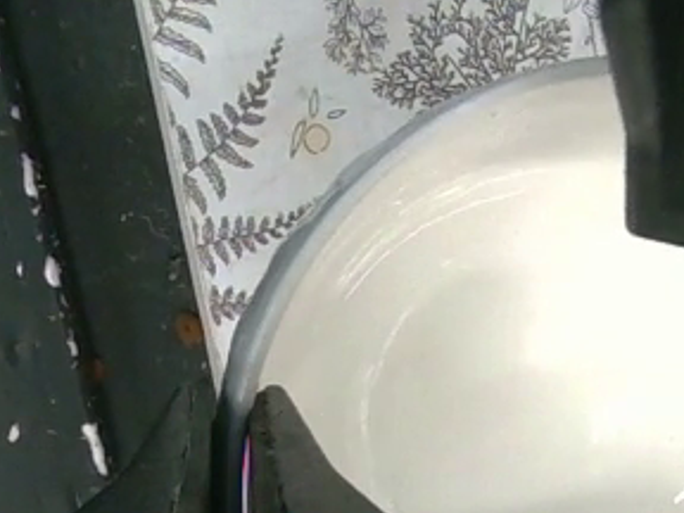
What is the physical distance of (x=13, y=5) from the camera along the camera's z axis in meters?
0.251

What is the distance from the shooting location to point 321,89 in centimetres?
27.4

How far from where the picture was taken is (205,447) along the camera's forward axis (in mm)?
115

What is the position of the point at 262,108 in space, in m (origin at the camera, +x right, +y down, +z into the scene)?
(-0.022, -0.039, 0.270)

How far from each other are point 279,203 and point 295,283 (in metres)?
0.131

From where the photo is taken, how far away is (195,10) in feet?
0.858

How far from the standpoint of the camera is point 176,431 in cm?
11.6

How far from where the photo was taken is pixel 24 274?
255 mm

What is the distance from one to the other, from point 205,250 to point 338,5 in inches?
2.88

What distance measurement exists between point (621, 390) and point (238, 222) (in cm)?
12.1

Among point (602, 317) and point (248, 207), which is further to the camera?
point (248, 207)

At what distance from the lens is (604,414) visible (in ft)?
0.602

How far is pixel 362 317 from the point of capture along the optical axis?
6.51 inches

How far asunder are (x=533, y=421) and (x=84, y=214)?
13.4cm

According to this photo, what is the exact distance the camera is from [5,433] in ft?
0.847

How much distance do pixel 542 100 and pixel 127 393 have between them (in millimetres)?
162

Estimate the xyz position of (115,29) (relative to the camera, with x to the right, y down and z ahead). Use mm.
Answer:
(-59, -58, 260)

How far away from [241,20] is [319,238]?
0.136 meters

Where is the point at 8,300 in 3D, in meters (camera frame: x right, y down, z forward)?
(-0.085, 0.011, 0.254)
